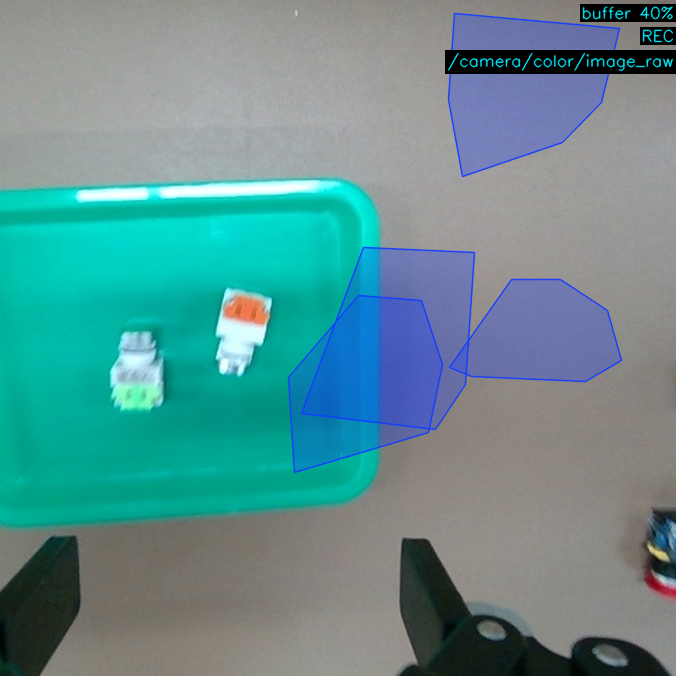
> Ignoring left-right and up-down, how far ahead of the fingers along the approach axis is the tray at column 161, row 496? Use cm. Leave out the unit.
28.2
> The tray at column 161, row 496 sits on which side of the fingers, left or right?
left
